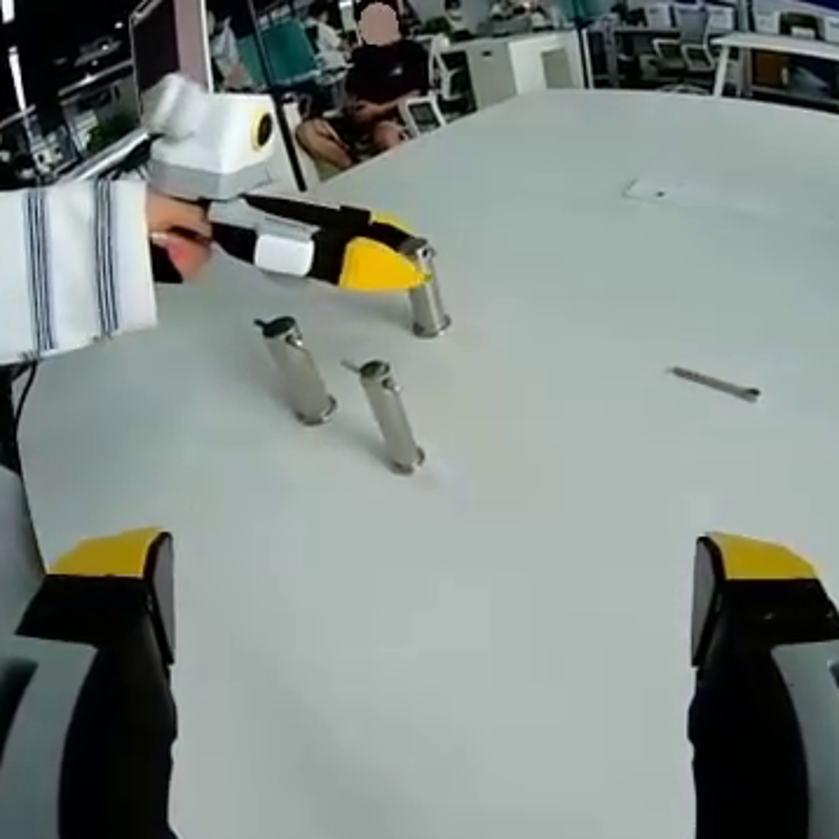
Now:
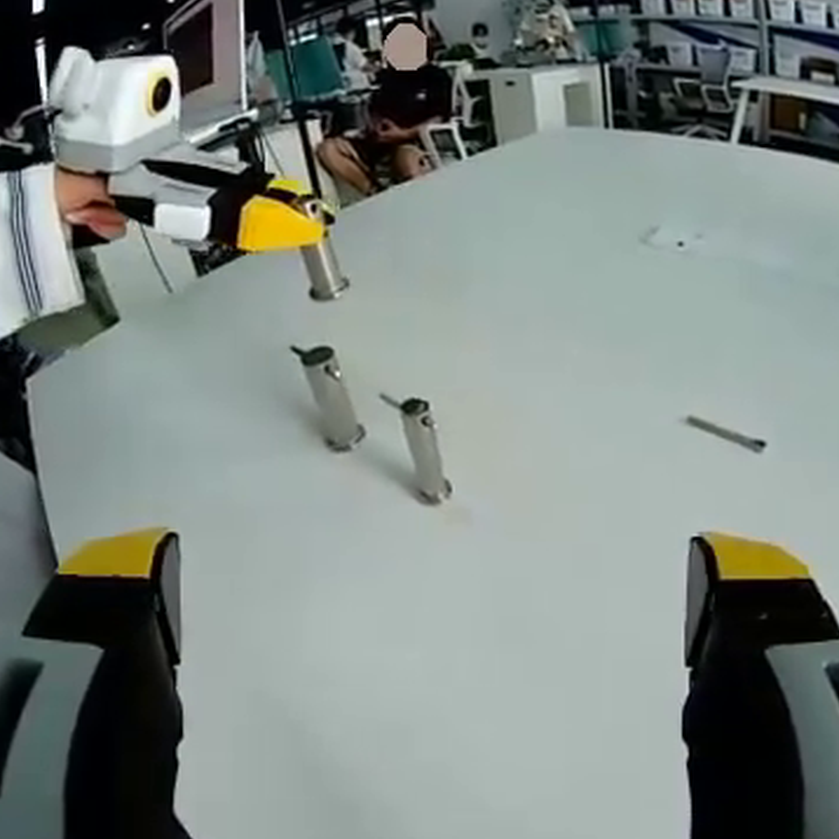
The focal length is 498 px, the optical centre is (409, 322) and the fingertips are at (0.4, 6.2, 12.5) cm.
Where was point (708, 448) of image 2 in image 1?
[697, 400]
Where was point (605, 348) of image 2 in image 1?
[583, 302]
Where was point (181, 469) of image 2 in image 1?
[155, 452]
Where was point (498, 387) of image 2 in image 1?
[470, 349]
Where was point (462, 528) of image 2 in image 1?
[438, 497]
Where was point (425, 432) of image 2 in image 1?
[387, 395]
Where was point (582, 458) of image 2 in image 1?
[560, 417]
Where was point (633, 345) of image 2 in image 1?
[613, 298]
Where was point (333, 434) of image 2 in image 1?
[303, 407]
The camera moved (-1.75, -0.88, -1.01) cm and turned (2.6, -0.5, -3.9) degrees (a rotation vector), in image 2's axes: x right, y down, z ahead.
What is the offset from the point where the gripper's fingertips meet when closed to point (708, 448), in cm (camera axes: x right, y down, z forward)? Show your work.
In image 1: (697, 400)
Lens distortion: too large to triangulate
Depth by eye ≈ 23.7 cm
Right of the camera ≈ 16.8 cm
Down from the camera ≈ 7.1 cm
Offset = (right, down, depth) - fingertips = (16.8, 7.1, 23.7) - (0.4, 6.2, 12.5) = (16.4, 0.9, 11.2) cm
Between the fingers? no
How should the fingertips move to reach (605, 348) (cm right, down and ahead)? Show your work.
In image 1: (583, 302)
Lens distortion: too large to triangulate
Depth by eye ≈ 33.7 cm
Right of the camera ≈ 14.1 cm
Down from the camera ≈ 1.8 cm
Offset = (right, down, depth) - fingertips = (14.1, 1.8, 33.7) - (0.4, 6.2, 12.5) = (13.7, -4.4, 21.2) cm
Between the fingers? no
